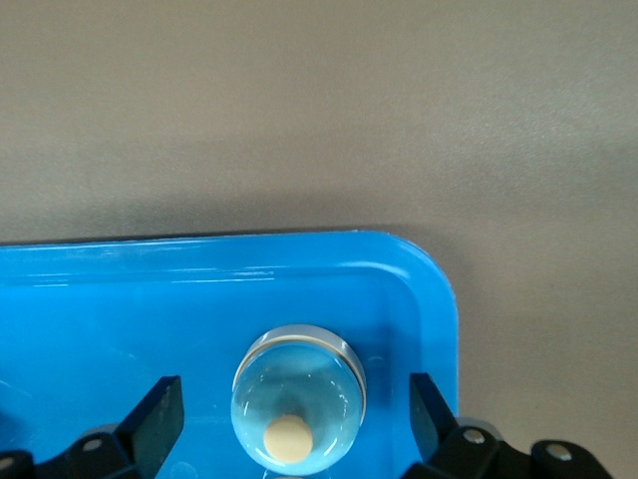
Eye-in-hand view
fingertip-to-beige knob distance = 2.4 centimetres
